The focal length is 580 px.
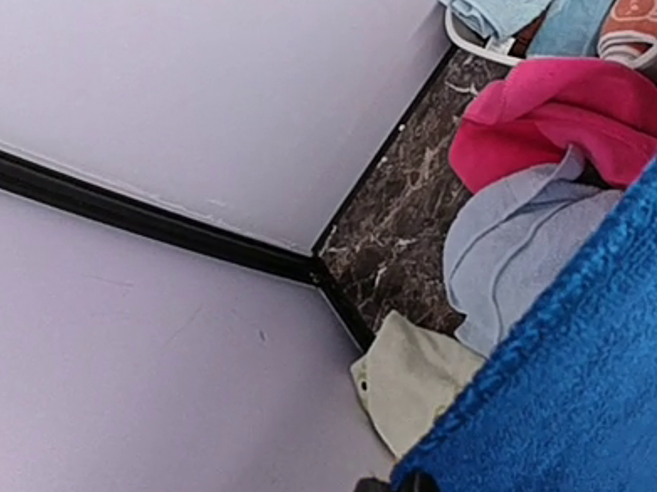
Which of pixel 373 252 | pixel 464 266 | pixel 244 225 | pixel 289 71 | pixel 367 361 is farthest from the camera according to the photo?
pixel 244 225

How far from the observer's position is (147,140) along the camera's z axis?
2.031ft

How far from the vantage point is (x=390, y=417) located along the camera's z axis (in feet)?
1.858

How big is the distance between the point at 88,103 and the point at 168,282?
210mm

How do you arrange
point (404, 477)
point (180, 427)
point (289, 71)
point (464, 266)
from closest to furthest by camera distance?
point (404, 477) < point (180, 427) < point (464, 266) < point (289, 71)

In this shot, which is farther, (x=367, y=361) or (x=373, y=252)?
(x=373, y=252)

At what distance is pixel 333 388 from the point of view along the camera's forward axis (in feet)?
2.026

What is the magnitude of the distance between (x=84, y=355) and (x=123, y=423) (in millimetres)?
72

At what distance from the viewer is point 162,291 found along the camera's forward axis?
0.588 meters

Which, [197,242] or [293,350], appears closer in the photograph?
[293,350]

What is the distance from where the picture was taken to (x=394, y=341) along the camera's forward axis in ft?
1.870

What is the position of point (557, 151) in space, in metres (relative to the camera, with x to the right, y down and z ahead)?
(0.214, -0.087, 0.507)

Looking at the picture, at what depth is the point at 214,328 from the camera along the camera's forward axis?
1.940 feet

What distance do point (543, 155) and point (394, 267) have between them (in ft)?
0.728

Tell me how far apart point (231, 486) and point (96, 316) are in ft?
0.635

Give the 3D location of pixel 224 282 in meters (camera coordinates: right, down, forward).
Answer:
(-0.124, 0.045, 0.683)

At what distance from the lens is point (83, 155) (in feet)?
1.951

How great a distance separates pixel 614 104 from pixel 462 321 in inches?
10.36

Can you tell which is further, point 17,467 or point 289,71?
point 289,71

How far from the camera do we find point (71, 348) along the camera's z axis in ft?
1.430

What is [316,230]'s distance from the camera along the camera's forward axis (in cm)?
79.5

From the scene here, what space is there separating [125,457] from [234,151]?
1.294 feet

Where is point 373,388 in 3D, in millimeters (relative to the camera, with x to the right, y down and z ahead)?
(45, 146, 576)
